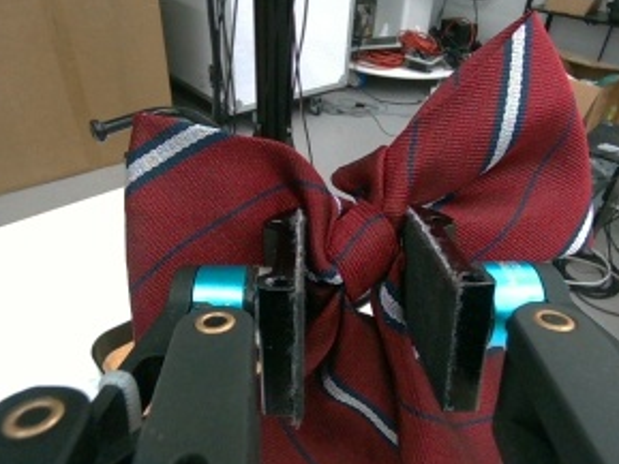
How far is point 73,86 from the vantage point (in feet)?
5.526

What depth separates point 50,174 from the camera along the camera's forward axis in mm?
1788

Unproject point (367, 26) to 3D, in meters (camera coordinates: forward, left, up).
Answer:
(2.755, -0.343, 1.222)

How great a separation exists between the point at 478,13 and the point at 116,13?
2.252m

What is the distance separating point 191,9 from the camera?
77.30 inches

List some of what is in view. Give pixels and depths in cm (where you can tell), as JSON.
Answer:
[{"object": "black post", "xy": [273, 48], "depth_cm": 118.1}, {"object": "bow tie", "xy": [506, 125]}]

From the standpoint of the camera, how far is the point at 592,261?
1488 millimetres

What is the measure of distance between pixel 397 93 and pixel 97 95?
1633mm

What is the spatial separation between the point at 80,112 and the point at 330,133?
107.7 centimetres

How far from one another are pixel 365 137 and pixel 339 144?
0.147 meters

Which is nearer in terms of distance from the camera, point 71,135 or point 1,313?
point 1,313

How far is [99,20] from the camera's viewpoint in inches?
64.18

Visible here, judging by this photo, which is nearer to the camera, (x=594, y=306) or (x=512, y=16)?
(x=594, y=306)

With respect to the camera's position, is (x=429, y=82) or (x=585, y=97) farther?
(x=429, y=82)

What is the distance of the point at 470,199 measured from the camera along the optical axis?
9.2 cm

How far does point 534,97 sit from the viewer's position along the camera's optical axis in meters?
0.087

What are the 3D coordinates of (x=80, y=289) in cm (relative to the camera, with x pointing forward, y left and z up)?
(41.8, 20.7, -5.2)

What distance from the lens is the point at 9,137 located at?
5.378 ft
